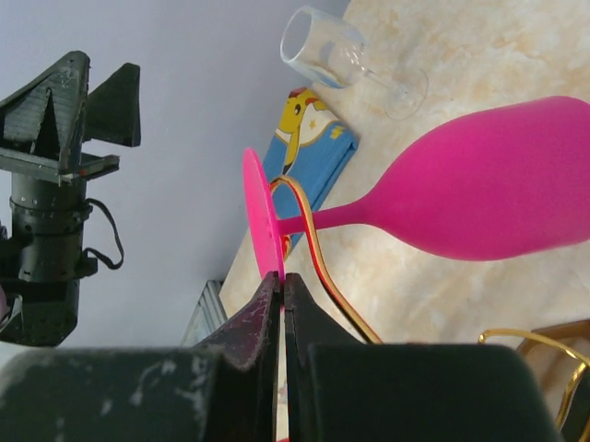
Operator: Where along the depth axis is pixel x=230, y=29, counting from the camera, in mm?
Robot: 611 mm
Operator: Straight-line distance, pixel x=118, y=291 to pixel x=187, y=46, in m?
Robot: 0.537 m
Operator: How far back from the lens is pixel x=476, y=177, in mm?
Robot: 160 mm
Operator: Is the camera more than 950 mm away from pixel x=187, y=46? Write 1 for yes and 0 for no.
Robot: 0
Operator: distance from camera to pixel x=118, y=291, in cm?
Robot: 80.3 cm
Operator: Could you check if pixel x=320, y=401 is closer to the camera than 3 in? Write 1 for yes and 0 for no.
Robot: 1
